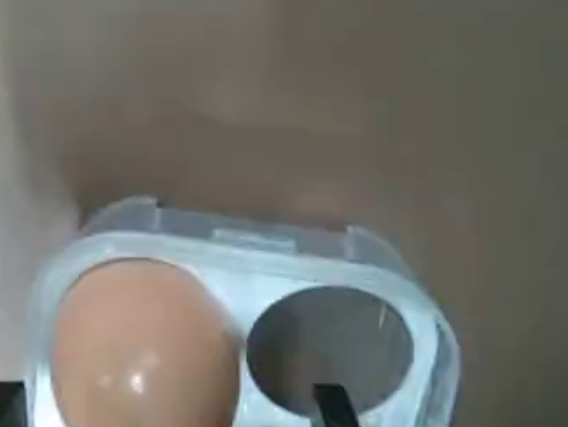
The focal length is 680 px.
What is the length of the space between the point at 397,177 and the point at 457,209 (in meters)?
0.02

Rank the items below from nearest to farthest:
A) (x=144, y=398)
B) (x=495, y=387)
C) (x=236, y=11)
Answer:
1. (x=144, y=398)
2. (x=236, y=11)
3. (x=495, y=387)

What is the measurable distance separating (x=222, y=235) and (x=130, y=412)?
45 mm

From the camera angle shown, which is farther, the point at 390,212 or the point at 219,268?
the point at 390,212

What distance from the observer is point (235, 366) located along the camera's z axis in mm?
148

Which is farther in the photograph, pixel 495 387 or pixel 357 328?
pixel 495 387

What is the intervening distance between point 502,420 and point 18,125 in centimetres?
16.6

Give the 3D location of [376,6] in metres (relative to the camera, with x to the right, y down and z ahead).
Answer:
(0.023, -0.052, 0.172)

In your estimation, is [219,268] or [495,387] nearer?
[219,268]

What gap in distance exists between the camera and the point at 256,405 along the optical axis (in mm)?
171

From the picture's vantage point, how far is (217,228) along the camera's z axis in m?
0.17

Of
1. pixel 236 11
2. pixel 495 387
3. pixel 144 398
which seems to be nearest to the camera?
pixel 144 398

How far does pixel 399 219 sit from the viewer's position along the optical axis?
190 millimetres

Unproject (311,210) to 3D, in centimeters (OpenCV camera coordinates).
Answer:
(0.7, -0.1, 18.8)

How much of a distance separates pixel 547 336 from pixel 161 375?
0.400ft

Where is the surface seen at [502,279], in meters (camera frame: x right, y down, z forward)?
(0.060, 0.018, 0.198)

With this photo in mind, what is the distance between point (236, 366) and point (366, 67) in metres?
0.08

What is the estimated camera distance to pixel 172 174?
183 mm

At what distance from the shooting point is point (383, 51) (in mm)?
175

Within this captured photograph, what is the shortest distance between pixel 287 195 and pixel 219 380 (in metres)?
0.06

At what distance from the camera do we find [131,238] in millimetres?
143

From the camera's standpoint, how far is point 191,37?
0.562 ft

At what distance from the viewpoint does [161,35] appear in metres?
0.17
